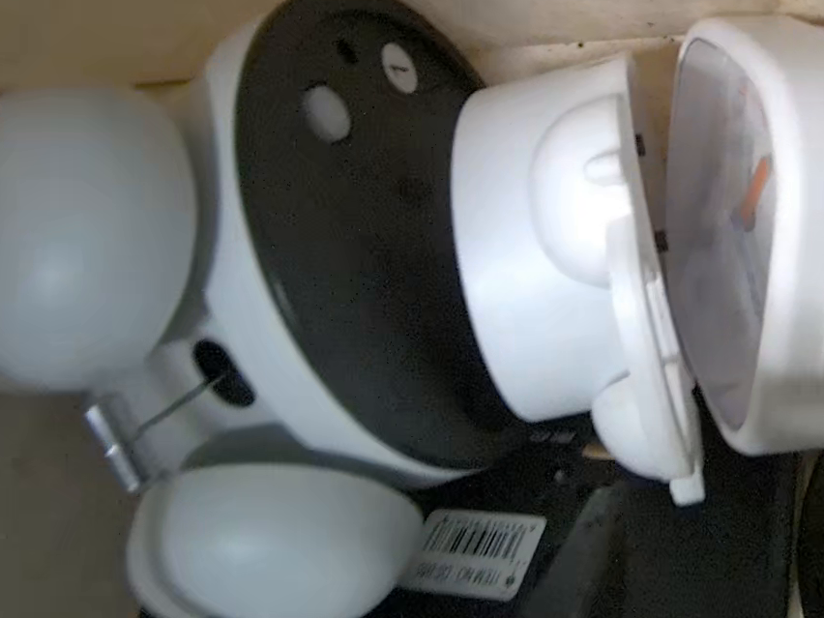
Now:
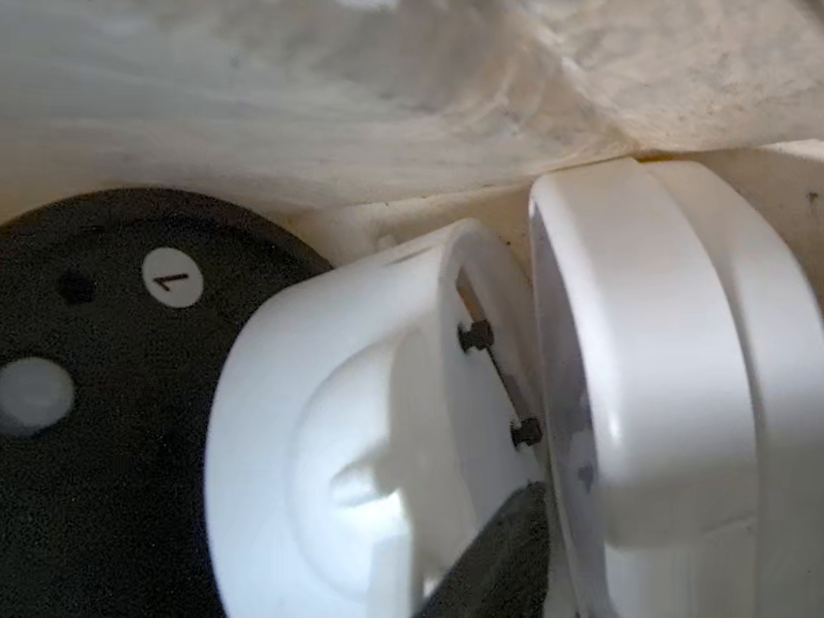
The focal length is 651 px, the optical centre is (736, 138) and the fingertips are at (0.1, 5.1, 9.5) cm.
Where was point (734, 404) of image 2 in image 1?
out of view
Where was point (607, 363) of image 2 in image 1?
[790, 123]
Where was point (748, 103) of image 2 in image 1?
out of view
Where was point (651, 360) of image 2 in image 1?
[822, 126]
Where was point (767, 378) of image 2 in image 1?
out of view
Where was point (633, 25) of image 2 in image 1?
out of view
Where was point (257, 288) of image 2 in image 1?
[450, 97]
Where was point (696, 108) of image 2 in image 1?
out of view
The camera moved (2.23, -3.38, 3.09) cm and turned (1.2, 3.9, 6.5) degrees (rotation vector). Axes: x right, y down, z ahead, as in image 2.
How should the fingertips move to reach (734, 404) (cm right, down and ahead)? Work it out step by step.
Same point in image 1: out of view, so can't triangulate
Depth by eye ≈ 10.1 cm
Right of the camera ≈ 0.0 cm
Down from the camera ≈ 3.8 cm
Offset = (right, down, depth) - fingertips = (0.0, 3.8, 10.1) - (0.1, 5.1, 9.5) = (-0.1, -1.3, 0.6) cm
Between the fingers? maybe
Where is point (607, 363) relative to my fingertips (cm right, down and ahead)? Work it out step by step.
Same point in image 1: (790, 123)
Lens distortion: small
With the camera's turn undone = (790, 123) rotated by (-1.2, -3.9, -6.5) degrees = (744, 133)
Disparity in y = 133 - 363 = -230 px
Pixels from centre = 133 - 138 = -5 px
Depth = (focal length × move down - pixels from centre × move ahead) / disparity = (651 × (-3.38) - (-5) × 3.09) / (-230) = (-2200.38 - (-15.45)) / (-230) = -2184.93 / (-230) = 9.5 cm
Right of the camera ≈ -1.9 cm
Down from the camera ≈ 3.0 cm
Offset = (right, down, depth) - fingertips = (-1.9, 3.0, 9.5) - (0.1, 5.1, 9.5) = (-2.0, -2.1, 0.0) cm
Between the fingers? no
